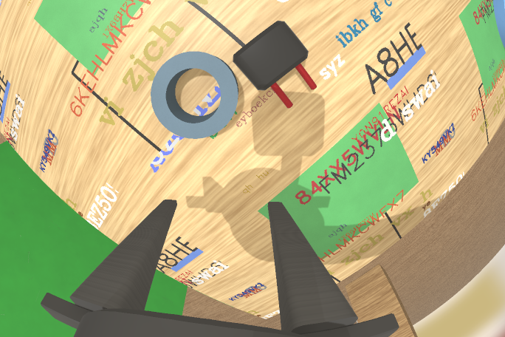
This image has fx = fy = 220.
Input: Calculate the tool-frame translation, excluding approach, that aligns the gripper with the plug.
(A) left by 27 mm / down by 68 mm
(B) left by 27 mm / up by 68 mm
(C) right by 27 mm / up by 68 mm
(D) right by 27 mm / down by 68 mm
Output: C
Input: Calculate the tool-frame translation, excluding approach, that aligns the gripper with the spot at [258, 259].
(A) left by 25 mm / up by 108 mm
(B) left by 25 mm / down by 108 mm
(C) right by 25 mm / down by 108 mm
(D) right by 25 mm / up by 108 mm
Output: C
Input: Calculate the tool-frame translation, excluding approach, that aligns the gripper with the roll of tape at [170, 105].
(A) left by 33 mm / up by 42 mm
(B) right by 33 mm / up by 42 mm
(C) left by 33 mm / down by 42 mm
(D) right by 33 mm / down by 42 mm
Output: A
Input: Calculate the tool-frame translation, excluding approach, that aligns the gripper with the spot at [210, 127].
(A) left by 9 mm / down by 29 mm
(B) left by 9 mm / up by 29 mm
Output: B
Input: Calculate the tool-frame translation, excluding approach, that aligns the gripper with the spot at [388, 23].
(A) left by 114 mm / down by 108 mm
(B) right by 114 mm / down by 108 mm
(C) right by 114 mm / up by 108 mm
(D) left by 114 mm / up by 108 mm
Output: C
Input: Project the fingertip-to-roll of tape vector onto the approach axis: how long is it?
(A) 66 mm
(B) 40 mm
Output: B
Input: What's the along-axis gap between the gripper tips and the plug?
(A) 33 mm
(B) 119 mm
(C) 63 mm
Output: A
